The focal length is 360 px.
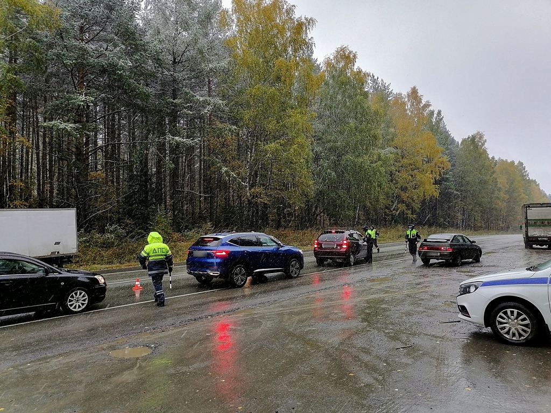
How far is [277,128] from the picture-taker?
24.6 metres

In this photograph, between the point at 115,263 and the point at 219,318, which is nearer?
the point at 219,318

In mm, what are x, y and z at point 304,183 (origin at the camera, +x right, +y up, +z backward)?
(2100, 1707, -26250)

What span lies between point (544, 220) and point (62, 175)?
31740 mm

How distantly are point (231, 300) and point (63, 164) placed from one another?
1838cm

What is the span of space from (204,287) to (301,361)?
21.7ft

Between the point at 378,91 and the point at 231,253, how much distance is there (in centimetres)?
4734

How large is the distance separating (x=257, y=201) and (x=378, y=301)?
19522 millimetres

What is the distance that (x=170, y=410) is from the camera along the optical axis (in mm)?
3748

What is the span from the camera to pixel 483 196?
220 ft

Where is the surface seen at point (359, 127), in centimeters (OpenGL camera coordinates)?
(769, 724, -3306)

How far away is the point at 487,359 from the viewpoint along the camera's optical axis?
5.13 m

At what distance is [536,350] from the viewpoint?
5.39 meters

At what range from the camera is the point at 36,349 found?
19.0 ft

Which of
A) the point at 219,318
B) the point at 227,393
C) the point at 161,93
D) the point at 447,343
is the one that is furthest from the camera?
the point at 161,93

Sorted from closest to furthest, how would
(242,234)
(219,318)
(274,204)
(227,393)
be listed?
1. (227,393)
2. (219,318)
3. (242,234)
4. (274,204)

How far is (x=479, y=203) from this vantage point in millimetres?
67812

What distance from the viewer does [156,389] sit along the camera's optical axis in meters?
4.24

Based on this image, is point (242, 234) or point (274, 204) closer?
point (242, 234)

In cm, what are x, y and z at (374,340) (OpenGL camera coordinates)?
(164, -222, -596)

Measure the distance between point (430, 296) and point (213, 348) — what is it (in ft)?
21.5

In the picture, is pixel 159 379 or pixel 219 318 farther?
pixel 219 318

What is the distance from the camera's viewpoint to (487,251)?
76.5 ft
